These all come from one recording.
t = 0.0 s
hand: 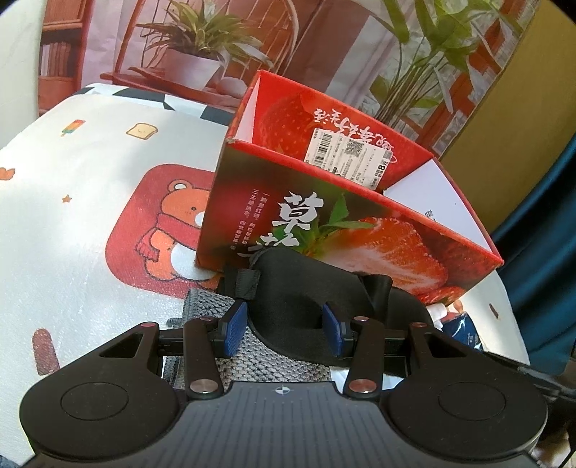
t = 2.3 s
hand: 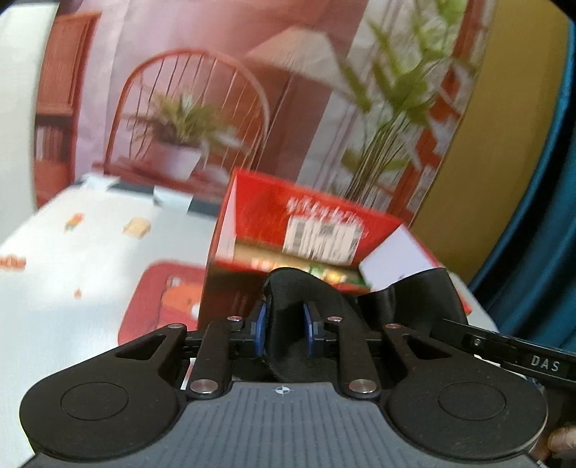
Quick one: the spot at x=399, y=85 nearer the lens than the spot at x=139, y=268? No.
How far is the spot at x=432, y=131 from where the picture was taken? 0.630 meters.
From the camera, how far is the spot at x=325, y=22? 0.472 meters.
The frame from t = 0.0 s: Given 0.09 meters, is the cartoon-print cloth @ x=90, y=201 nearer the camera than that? No.
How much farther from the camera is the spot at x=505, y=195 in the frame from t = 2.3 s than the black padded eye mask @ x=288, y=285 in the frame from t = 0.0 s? 0.431 meters.
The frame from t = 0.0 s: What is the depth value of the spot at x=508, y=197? 0.587 meters.
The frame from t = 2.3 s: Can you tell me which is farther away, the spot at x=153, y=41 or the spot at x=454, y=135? The spot at x=454, y=135.
